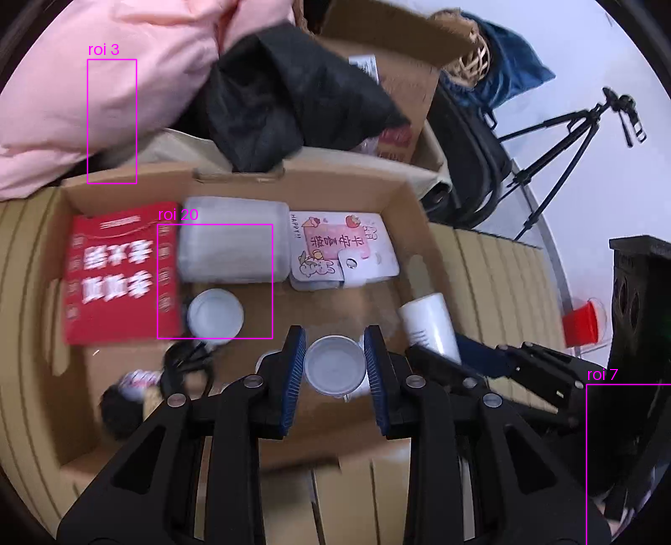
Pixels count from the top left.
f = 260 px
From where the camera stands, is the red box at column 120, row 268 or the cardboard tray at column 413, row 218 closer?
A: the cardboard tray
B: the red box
B
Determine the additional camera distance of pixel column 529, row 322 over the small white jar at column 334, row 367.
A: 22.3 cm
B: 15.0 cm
A
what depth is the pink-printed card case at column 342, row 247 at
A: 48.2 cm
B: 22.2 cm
B
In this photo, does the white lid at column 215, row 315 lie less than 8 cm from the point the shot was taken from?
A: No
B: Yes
A
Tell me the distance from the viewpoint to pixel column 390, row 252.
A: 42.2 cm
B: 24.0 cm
B
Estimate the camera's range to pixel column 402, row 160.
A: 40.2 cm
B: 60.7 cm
A
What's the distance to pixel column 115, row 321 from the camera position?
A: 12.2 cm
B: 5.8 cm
A
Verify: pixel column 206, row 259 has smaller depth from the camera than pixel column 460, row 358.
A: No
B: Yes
A
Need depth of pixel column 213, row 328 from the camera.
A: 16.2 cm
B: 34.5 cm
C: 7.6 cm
A
